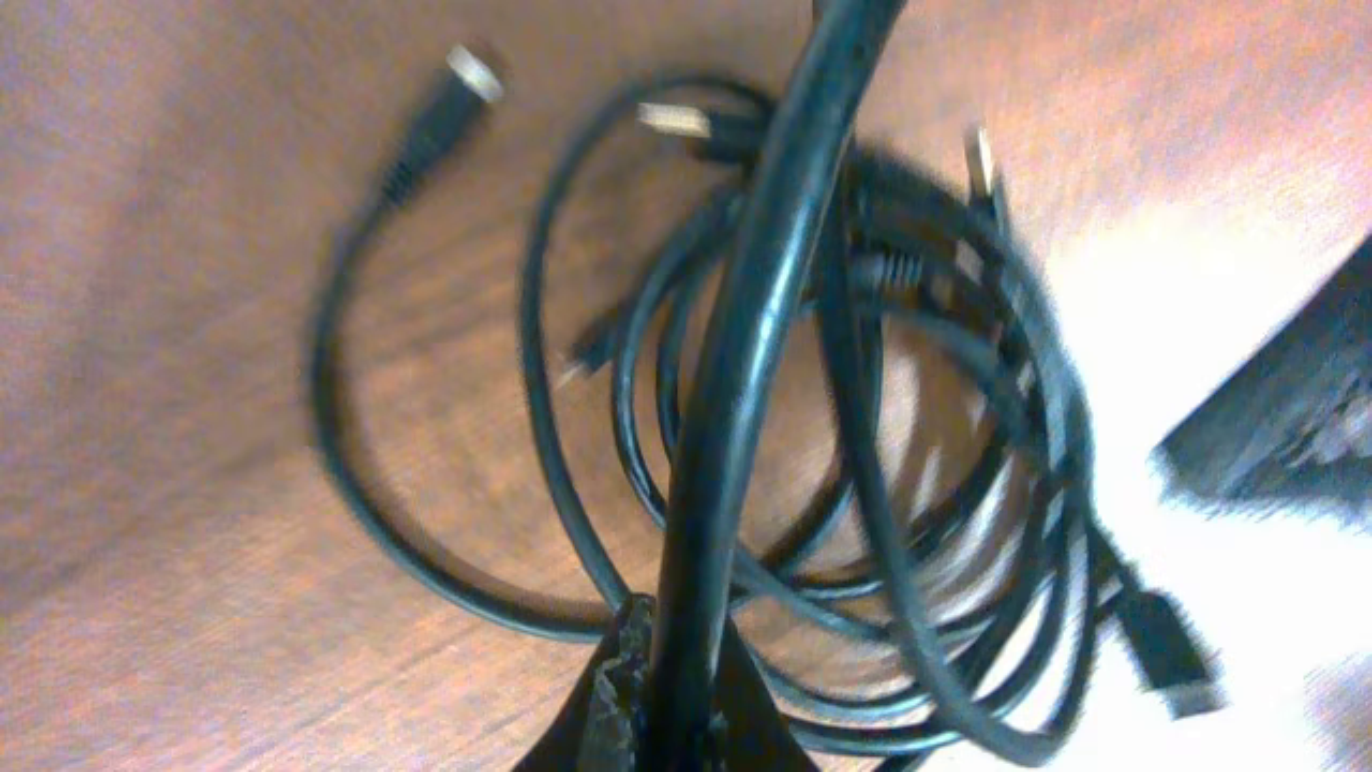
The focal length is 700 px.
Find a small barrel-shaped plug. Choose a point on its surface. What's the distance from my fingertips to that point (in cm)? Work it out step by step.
Where the fingertips would meet: pixel (680, 633), depth: about 9.5 cm
Small barrel-shaped plug: pixel (466, 78), depth: about 19.3 cm
Ahead = object depth - fingertip depth = 19.3 - 9.5 = 9.8 cm
Right of the fingertips: about -6.1 cm
Down from the fingertips: about -12.0 cm
Distance = sqrt(ahead^2 + right^2 + down^2) = sqrt(9.8^2 + (-6.1)^2 + (-12.0)^2) = 16.7 cm
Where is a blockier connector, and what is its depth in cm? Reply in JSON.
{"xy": [1160, 642], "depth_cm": 19.2}
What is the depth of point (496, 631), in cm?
18.3
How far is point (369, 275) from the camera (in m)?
0.19
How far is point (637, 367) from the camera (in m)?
0.19
